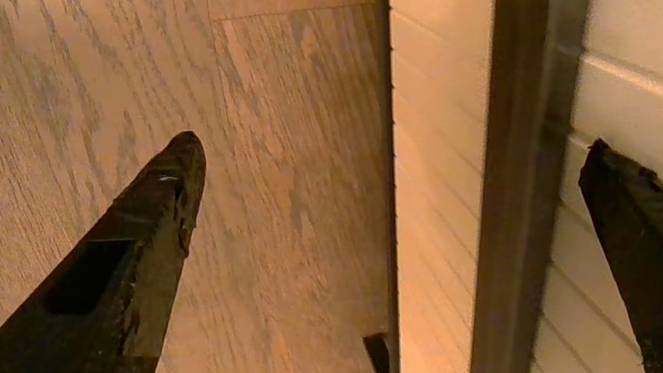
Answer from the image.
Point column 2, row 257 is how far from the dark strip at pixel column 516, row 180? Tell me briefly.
About 40.4 cm apart.

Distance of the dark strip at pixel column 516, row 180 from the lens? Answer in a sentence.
It's about 15.1 cm away.

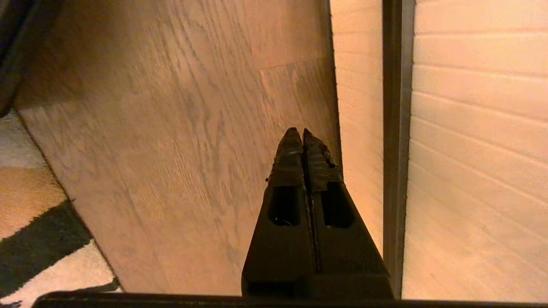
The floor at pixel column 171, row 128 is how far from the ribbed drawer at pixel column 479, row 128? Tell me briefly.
About 41.9 cm apart.

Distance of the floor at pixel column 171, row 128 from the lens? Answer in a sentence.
It's about 45.9 cm away.

